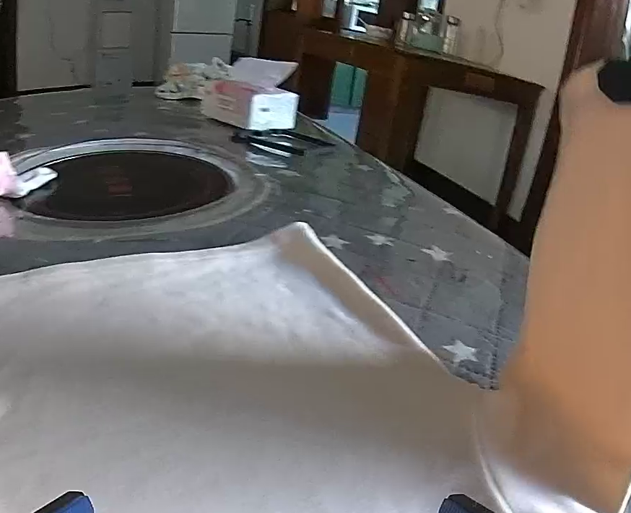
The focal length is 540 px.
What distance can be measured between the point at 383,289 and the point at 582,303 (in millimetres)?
200

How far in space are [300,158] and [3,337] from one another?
1.528ft

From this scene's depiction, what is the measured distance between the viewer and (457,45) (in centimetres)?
240.7

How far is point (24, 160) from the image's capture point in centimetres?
57.1

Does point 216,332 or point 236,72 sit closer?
point 216,332

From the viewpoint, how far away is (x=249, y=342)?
0.29 metres

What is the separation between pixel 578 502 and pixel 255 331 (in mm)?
195

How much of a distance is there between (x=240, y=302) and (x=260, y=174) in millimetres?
281

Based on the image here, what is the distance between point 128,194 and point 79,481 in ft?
1.16

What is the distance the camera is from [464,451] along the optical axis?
235mm

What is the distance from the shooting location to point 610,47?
6.448 feet

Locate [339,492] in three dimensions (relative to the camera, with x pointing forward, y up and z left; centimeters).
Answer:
(20.7, -9.7, -1.1)

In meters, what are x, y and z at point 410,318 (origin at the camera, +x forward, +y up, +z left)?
(0.356, -0.041, -0.064)

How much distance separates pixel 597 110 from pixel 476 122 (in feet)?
8.21

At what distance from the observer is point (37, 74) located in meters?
3.81

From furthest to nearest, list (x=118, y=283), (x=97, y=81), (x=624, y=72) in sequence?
(x=97, y=81) → (x=118, y=283) → (x=624, y=72)

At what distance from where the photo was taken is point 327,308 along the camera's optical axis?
0.34 metres

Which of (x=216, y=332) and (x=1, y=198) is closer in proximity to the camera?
(x=216, y=332)

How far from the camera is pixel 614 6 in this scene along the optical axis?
6.100 feet

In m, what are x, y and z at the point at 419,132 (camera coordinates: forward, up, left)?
(2.918, 0.704, -0.582)

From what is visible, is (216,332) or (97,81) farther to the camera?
(97,81)

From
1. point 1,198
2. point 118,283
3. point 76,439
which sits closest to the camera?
point 76,439

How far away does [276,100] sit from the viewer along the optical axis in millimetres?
755
